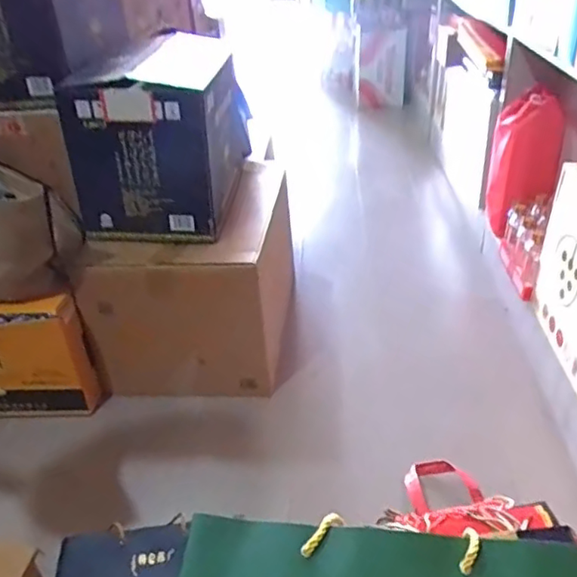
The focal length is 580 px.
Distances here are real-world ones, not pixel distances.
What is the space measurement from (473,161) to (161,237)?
1.102 m

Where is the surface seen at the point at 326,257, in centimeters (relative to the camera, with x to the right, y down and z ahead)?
(11.0, -9.0, 167.9)

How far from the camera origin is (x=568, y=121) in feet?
4.434

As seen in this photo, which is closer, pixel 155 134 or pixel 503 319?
pixel 155 134

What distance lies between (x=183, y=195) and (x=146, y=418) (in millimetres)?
466

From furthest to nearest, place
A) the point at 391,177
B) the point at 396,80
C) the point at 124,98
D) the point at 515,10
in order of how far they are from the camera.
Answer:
the point at 396,80
the point at 391,177
the point at 515,10
the point at 124,98

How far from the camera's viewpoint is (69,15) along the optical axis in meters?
1.028

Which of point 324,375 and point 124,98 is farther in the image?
point 324,375

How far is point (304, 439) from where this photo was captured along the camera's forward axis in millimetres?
1104

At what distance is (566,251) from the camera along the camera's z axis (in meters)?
1.096

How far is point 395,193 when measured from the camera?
6.682ft

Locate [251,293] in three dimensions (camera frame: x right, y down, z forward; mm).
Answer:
(-78, 10, 1247)

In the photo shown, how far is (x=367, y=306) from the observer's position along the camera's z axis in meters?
1.565

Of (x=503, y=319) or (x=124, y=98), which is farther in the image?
(x=503, y=319)

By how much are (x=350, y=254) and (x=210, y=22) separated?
3.376 feet

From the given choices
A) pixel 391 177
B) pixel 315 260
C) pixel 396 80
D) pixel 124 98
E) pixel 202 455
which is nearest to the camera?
pixel 124 98

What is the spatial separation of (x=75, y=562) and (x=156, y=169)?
0.650 meters

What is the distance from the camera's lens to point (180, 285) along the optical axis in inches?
45.11

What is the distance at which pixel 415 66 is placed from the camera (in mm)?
2700

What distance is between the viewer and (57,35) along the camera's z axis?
1000 mm

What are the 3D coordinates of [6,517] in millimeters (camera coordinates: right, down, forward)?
(-531, 432, 1099)

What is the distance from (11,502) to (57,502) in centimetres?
8.2

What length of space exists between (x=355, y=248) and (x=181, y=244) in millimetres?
731
